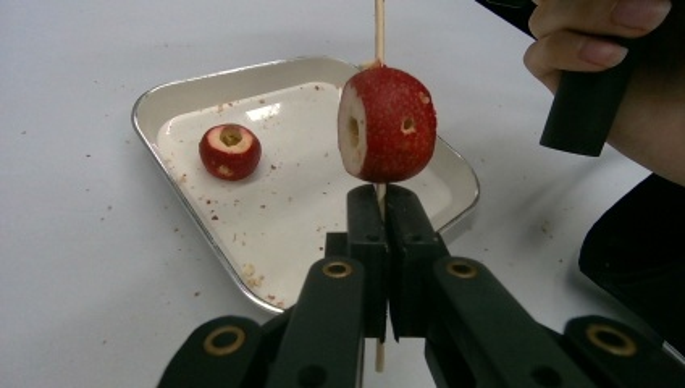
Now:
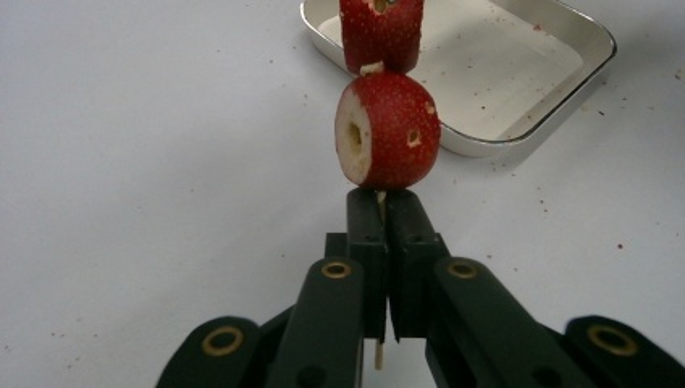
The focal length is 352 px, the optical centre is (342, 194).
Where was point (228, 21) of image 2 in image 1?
[62, 98]
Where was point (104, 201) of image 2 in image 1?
out of view
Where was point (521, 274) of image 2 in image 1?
out of view
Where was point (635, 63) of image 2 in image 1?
[507, 208]
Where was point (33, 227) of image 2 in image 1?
out of view
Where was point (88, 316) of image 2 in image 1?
out of view
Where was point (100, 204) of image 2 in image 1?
out of view
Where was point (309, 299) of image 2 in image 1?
on the gripper
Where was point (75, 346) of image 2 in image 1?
out of view
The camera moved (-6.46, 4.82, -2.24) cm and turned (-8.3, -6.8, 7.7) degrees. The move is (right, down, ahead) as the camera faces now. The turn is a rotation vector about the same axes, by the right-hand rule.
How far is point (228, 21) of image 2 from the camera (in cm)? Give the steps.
In image 1: (62, 98)
Lens distortion: small
Corrected for the turn = (62, 98) rotated by (8.3, 6.8, -7.7) degrees = (102, 86)
Parallax in x = 102 - 228 = -126 px
Pixels from centre = 102 - 342 = -240 px
Depth = (focal length * move right - pixels from centre * move ahead) / parallax = (352 * (-6.46) - (-240) * (-2.24)) / (-126) = (-2273.92 - 537.6) / (-126) = -2811.52 / (-126) = 22.3 cm
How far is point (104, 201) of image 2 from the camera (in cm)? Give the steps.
In image 1: out of view, so can't triangulate
Estimated depth ~ 14.7 cm
